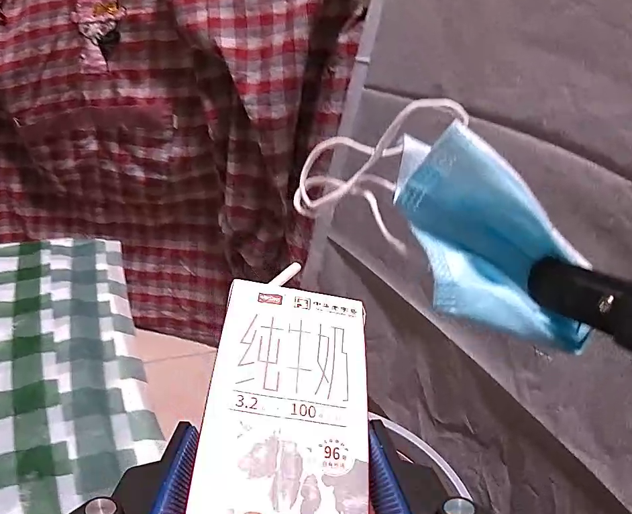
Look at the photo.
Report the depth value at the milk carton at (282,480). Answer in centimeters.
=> It's roughly 9.1 cm from the lens.
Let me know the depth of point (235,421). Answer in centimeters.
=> Point (235,421) sits about 10.1 cm away.
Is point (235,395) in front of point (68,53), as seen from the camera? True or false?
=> True
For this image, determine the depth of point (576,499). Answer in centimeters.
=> Around 22.9 cm.
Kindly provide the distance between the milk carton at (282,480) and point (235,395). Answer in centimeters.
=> 2.7 cm
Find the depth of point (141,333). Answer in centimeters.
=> 74.4 cm or so.
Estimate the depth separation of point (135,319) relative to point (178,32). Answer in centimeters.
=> Point (135,319) is farther by 26.0 cm.
